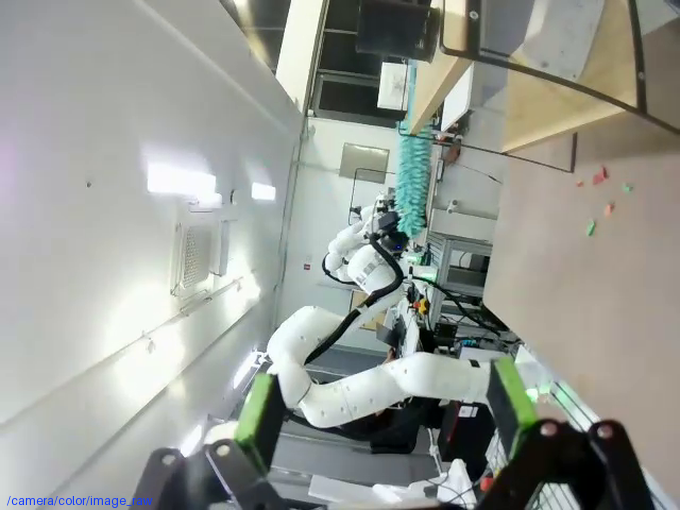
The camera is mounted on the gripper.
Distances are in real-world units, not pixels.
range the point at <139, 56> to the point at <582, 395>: 2.7 m
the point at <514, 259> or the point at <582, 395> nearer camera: the point at <582, 395>
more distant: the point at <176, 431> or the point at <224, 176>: the point at <224, 176>
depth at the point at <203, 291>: 3.5 m
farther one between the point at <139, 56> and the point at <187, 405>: the point at <187, 405>
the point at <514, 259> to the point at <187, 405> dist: 3.2 m
